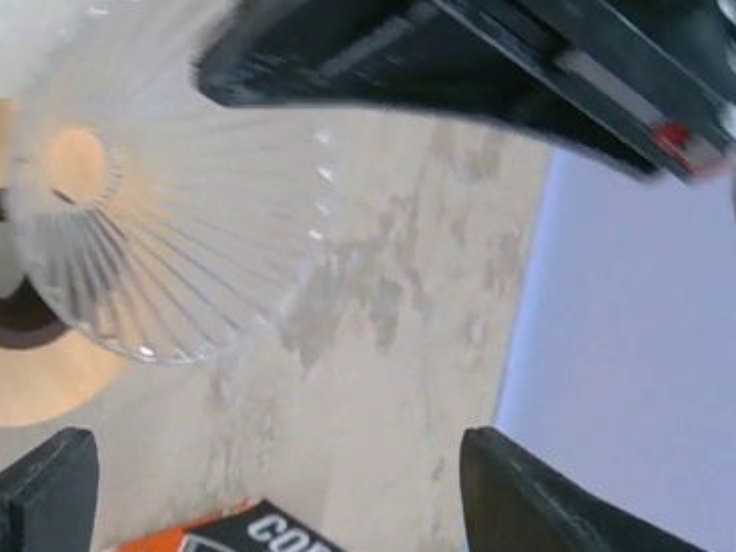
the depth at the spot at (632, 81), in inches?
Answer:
Approximately 7.4 inches
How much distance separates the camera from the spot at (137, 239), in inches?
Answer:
Approximately 10.0 inches
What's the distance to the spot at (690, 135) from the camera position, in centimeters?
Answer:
Approximately 20.0 centimeters
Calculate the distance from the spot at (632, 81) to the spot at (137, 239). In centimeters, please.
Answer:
Approximately 14.1 centimeters
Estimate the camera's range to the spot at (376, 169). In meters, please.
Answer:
Approximately 0.664 meters
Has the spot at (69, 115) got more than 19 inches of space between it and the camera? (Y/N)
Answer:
N
